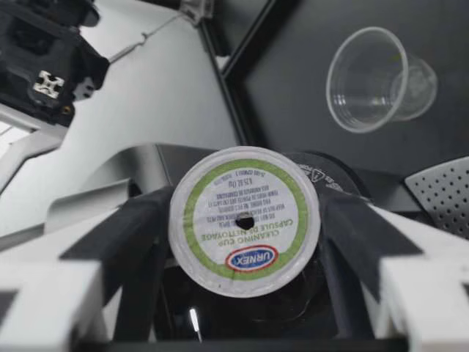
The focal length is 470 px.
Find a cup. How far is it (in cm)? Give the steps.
Pixel: (379, 84)
Opposite edges: (336, 52), (410, 119)
Span in pixels = √((410 − 336)² + (119 − 52)²) = 100 px
Physical span ≈ 9.5 cm
Distance = focal length × physical span / span in pixels = 470 × 9.5 / 100 = 44.6 cm
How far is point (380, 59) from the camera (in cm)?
46.1
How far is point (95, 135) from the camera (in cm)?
61.2
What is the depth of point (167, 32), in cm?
75.1
